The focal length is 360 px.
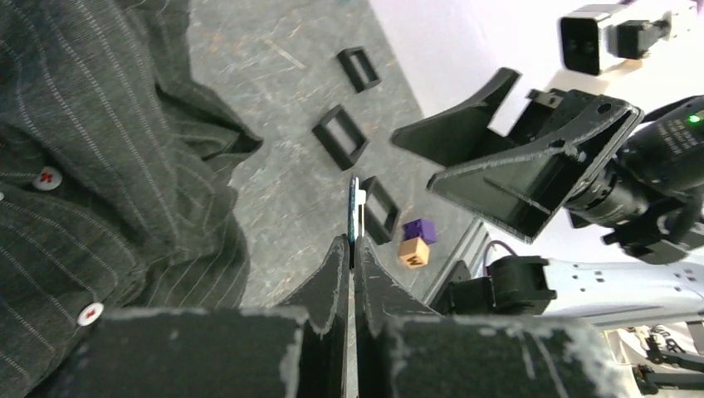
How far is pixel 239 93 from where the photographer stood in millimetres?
382

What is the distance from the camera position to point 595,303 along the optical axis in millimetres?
473

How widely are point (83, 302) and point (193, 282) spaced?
0.11m

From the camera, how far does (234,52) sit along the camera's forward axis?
396 mm

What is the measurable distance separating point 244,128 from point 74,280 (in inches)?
6.21

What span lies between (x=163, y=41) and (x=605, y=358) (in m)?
0.24

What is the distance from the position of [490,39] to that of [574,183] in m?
0.59

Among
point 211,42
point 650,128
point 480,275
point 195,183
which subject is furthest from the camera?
point 480,275

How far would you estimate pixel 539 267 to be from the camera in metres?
0.50

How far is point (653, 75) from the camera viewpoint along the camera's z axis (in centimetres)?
59.4

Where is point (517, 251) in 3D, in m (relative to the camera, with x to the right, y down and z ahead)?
(0.365, 0.118, 0.815)

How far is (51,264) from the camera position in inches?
6.37

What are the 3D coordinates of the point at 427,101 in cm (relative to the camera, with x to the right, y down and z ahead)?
(15.6, -22.1, 80.3)

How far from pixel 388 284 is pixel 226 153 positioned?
0.23 metres

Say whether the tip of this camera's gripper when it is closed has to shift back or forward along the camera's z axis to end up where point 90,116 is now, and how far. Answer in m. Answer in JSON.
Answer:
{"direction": "back", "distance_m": 0.022}

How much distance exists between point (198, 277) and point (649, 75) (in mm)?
744

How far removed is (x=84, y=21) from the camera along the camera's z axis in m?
0.12

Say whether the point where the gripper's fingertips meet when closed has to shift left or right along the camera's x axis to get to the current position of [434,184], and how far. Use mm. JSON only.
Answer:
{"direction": "right", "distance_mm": 49}

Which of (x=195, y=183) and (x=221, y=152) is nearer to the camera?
(x=195, y=183)

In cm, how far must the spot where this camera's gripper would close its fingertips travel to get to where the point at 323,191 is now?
28.9

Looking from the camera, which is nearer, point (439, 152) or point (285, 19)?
point (439, 152)

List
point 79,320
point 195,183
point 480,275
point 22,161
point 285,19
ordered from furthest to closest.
1. point 480,275
2. point 285,19
3. point 195,183
4. point 79,320
5. point 22,161

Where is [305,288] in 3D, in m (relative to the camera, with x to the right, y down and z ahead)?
(-0.014, 0.023, 0.093)

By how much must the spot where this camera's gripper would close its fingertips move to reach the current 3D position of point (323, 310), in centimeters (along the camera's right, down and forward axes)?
(-0.5, 0.5, -7.2)

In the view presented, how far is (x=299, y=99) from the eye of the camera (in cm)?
45.9

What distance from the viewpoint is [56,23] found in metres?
0.12

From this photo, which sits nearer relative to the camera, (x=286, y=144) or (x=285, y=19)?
(x=286, y=144)
